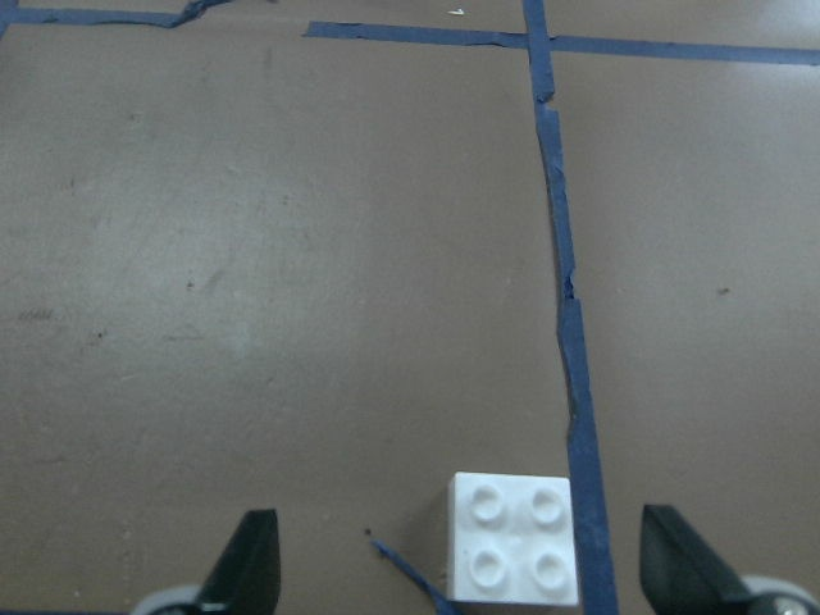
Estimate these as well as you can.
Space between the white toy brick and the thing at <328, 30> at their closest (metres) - 0.196 metres
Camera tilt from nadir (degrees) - 26°
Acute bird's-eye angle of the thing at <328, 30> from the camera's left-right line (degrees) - 1°
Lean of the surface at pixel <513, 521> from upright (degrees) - 89°
